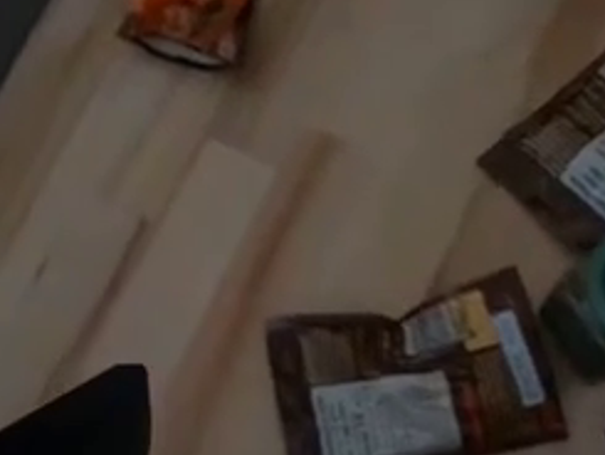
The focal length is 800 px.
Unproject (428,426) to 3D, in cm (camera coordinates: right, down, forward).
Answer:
(5.5, 8.6, 34.3)

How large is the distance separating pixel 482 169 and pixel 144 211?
0.17 metres

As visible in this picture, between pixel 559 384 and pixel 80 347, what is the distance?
0.752ft

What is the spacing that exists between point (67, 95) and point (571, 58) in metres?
0.26

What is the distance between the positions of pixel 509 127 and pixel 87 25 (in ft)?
0.77

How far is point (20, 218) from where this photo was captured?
42.2cm

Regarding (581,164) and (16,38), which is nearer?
(581,164)

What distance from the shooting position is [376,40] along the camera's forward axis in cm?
40.6

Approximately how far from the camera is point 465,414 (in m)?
0.34

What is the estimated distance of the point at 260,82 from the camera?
0.41 metres

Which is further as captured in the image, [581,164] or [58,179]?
[58,179]

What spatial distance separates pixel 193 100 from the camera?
41.9 cm

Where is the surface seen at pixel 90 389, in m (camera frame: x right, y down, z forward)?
(-0.025, 0.019, 0.094)

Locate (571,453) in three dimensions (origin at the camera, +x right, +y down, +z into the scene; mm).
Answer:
(116, 98, 340)

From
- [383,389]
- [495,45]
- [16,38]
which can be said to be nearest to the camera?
[383,389]

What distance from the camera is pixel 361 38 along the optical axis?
1.339ft

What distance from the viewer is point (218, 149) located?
0.41 meters

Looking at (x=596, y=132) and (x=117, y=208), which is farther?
(x=117, y=208)

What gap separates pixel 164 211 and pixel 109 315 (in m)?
0.06

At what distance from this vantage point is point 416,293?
371mm

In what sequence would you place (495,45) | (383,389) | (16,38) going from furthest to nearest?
(16,38) > (495,45) > (383,389)

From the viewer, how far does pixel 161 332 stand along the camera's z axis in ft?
1.28

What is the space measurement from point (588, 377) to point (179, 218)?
0.681 feet
